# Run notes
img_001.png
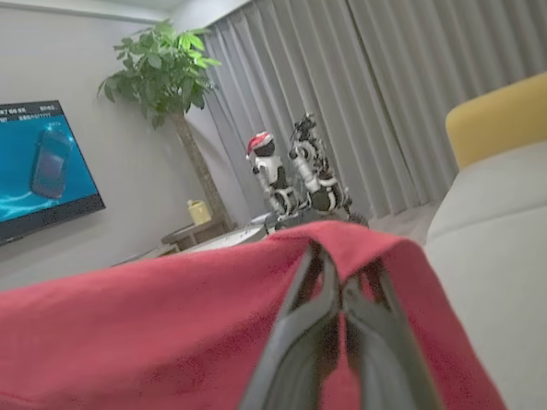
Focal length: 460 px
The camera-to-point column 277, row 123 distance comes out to 393 cm.
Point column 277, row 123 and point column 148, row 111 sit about 103 cm from each other.
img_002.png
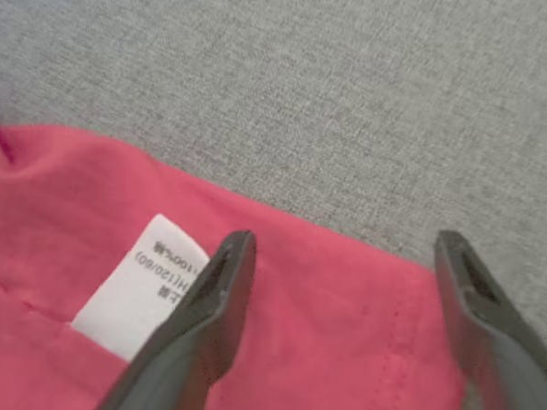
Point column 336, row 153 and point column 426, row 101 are 3 cm apart.
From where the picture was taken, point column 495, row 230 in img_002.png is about 11 cm away.
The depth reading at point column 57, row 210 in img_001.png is 270 cm.
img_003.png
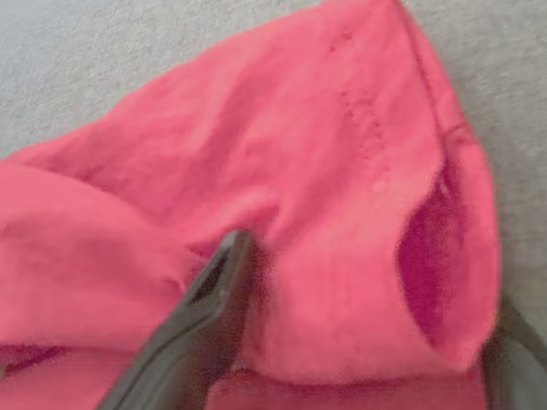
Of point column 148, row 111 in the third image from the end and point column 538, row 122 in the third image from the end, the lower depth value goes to point column 538, row 122 in the third image from the end.
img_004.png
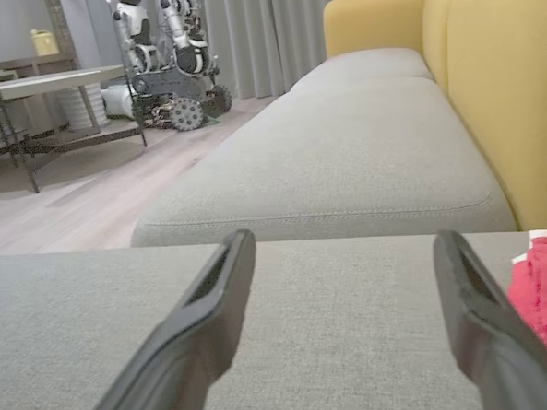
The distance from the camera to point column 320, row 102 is 120 cm.
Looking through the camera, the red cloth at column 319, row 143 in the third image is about 10 cm away.
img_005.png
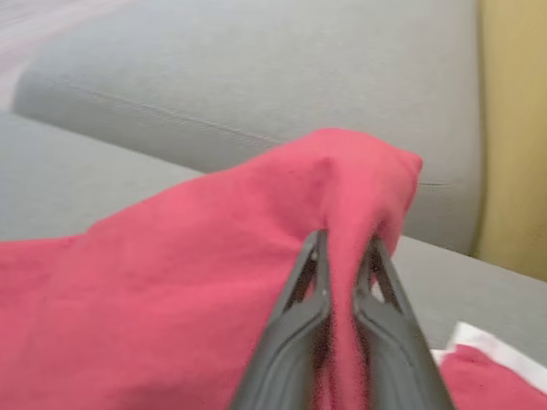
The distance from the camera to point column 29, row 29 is 143 cm.
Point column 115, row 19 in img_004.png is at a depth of 353 cm.
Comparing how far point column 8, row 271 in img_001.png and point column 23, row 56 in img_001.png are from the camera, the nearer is point column 8, row 271 in img_001.png.
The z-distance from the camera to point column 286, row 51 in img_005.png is 59 cm.
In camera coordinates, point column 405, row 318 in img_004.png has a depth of 30 cm.
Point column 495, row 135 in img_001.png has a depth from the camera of 234 cm.
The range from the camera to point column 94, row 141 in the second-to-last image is 257 cm.
